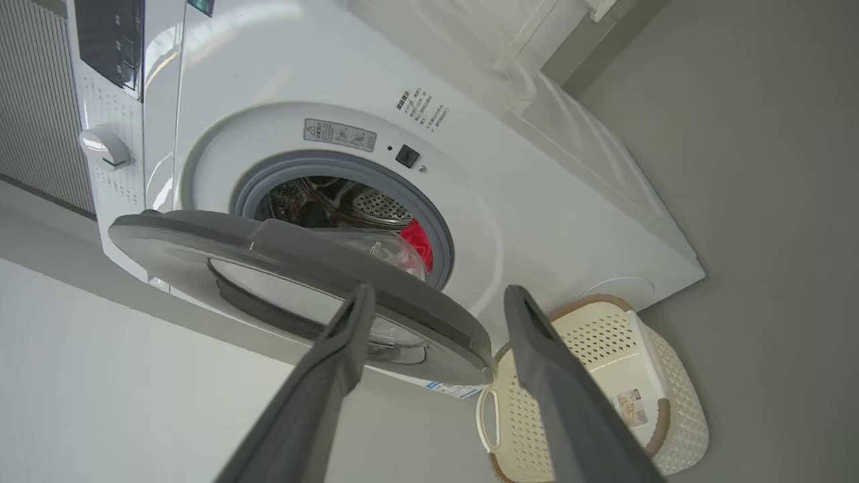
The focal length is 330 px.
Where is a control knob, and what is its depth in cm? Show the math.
Pixel: (104, 148)
Endpoints: (94, 127), (115, 169)
Apparent size = sqrt((115 - 94)**2 + (169 - 127)**2) = 47 px
Actual size ~ 5.2 cm
Depth = focal length * actual size / apparent size = 330 * 5.2 / 47 = 36.5 cm
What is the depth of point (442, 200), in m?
0.43
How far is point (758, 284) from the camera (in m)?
0.43
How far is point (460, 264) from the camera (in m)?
0.52
